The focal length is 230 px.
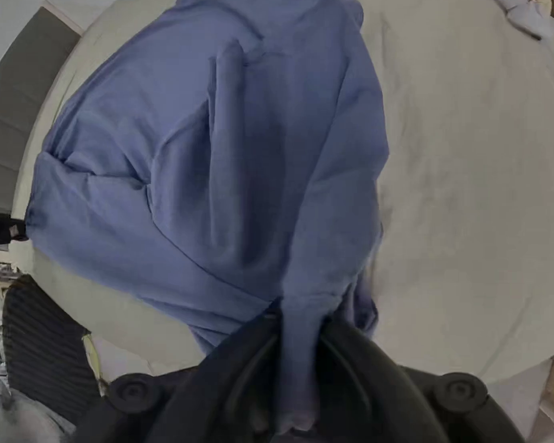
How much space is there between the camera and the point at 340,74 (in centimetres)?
12.9

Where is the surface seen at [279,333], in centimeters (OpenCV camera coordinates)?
(0.0, 4.5, 8.5)

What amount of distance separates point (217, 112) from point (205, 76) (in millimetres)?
46

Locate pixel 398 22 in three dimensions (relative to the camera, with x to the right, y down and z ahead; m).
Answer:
(0.102, -0.171, 0.125)

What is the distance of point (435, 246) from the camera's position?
0.111 m

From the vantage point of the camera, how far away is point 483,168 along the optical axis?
0.102m

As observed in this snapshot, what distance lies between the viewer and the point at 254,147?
13.8 cm

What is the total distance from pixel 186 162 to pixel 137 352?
0.615 ft

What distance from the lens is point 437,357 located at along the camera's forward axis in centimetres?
10.4

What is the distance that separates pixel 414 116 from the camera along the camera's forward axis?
0.389 feet

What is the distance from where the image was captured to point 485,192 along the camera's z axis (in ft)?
0.333

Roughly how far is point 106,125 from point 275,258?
7.93 inches

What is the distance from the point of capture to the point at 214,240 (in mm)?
137

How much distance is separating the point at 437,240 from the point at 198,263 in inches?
5.82

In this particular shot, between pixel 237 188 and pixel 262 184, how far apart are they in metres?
0.015

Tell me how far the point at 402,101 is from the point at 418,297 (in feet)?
0.412

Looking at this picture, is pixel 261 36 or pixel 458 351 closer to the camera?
pixel 458 351

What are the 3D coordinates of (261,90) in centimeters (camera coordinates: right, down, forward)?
(-1.2, -9.0, 14.0)

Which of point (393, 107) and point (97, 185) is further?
point (97, 185)

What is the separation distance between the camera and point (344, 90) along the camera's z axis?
0.417ft

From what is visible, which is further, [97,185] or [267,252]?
[97,185]
